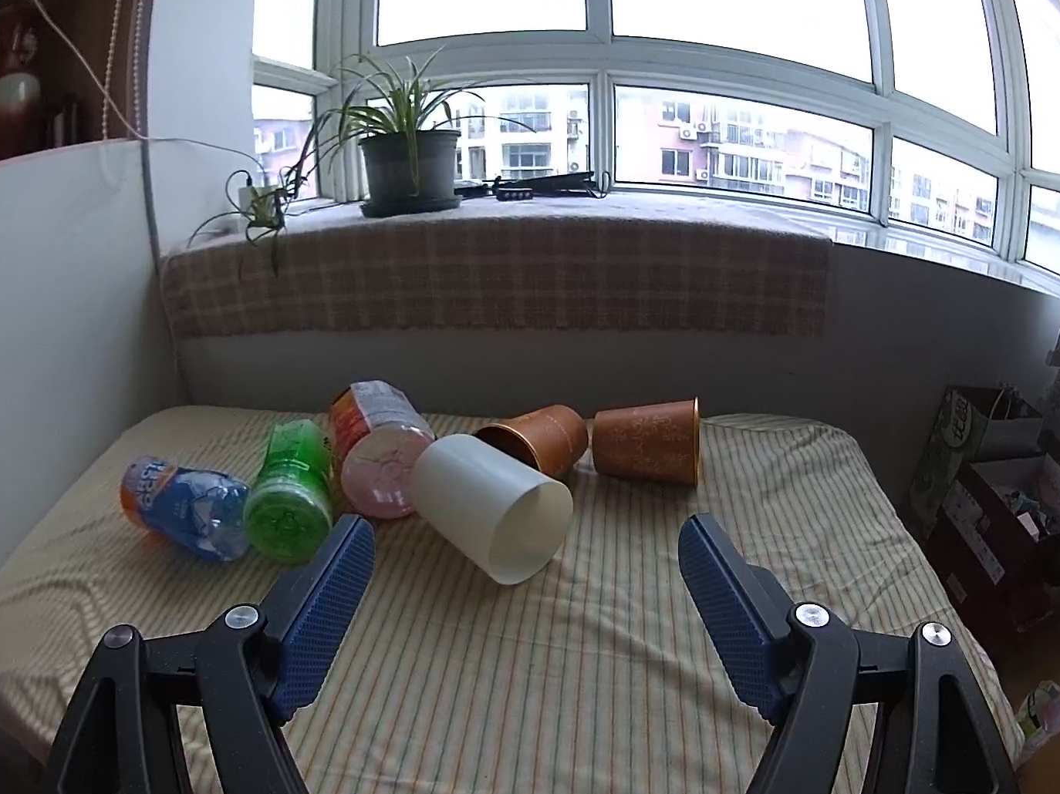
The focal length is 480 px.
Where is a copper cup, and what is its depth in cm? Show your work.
Position in the image: (641, 442)
Edges: (645, 406), (646, 479)
Span in pixels = √((646 − 645)² + (479 − 406)²) = 73 px
True span ≈ 5.7 cm
Depth = focal length × true span / span in pixels = 480 × 5.7 / 73 = 37.5 cm
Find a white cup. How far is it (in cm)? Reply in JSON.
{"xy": [495, 508], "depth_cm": 26.1}
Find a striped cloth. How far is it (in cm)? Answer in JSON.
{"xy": [559, 724], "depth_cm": 20.0}
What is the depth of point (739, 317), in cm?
52.4
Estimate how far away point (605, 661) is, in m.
0.235
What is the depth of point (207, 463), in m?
0.403
